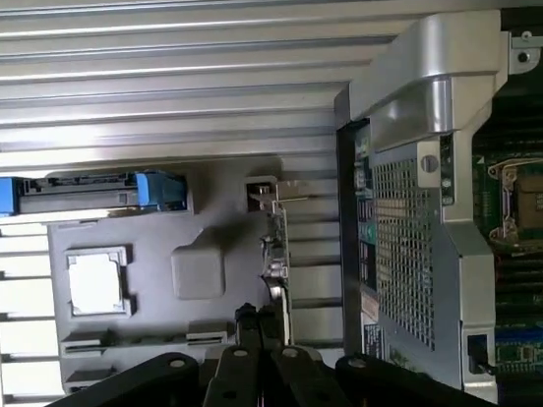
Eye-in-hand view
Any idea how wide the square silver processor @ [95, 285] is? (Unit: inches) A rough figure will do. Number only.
2
